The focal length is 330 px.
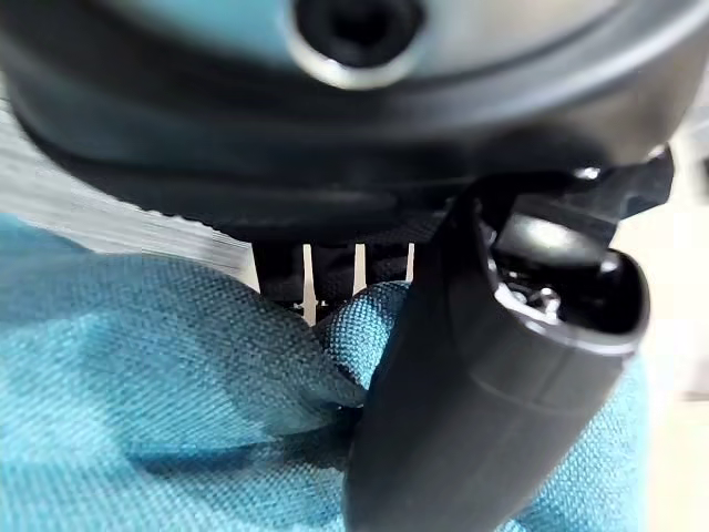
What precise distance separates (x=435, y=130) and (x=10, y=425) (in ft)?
0.303

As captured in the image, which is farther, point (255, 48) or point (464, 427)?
point (464, 427)

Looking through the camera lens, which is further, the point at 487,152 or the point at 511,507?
the point at 511,507

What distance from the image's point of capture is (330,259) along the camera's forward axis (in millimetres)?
133

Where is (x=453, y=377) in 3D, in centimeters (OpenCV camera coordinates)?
(1.6, 1.9, 6.4)

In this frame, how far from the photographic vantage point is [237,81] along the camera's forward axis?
4.8 centimetres

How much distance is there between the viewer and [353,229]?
7.8 centimetres

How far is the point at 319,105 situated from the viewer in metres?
0.050

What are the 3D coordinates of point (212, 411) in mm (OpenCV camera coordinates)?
(-31, 26, 66)

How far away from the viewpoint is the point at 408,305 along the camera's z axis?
7.6cm

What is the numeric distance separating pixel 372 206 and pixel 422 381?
3.7cm

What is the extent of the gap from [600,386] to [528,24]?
0.057 metres

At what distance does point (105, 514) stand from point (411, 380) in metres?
0.063

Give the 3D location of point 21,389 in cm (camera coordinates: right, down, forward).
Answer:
(-6.7, 2.1, 6.3)

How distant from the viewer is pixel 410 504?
0.260 feet

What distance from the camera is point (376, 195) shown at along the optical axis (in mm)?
62

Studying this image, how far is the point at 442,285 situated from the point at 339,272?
0.260 ft

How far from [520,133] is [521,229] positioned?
0.017m

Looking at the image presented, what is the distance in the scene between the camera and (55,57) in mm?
42

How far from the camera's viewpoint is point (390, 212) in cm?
6.8

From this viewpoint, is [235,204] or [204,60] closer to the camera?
[204,60]
